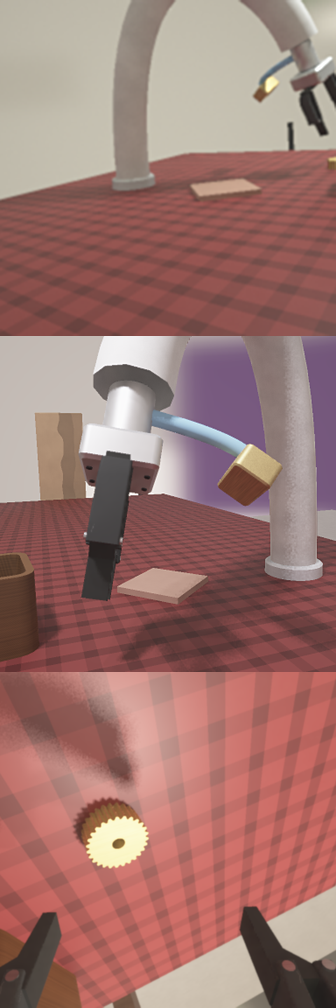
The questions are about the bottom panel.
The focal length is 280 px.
the gear near (111, 829) farther than point (92, 705) by: 32 millimeters
camera-nearest of point (174, 967) and point (14, 853): point (14, 853)
farther object (point (278, 738) | point (42, 774)): point (278, 738)
point (311, 700) / the gear near (111, 829) distance: 178 millimeters
direct distance point (278, 738)–point (9, 810): 201 millimeters
distance from camera to point (9, 810): 164 millimeters
point (311, 700) observed depth: 213 millimeters
